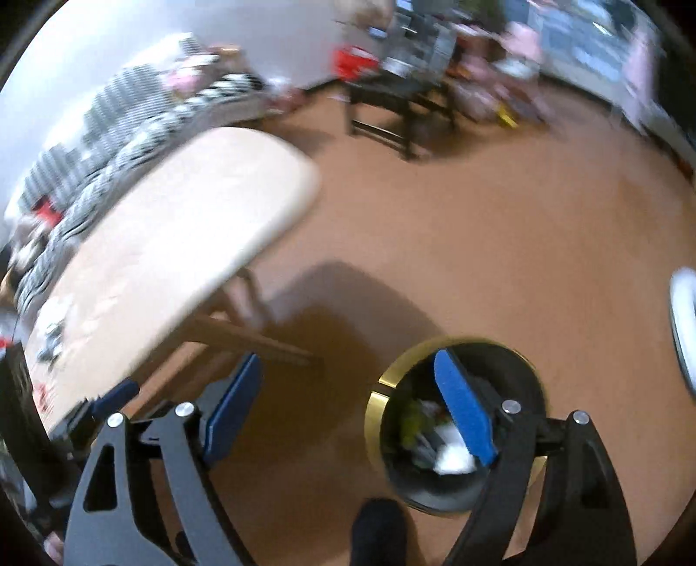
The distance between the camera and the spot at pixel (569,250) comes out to 0.63 m.
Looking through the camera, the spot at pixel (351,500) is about 0.44 m away.
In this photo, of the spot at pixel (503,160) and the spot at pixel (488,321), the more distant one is the spot at pixel (503,160).
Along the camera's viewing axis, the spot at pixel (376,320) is 0.65 m out.
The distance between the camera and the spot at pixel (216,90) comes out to 0.78 m.
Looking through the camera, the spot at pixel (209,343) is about 0.36 m away.
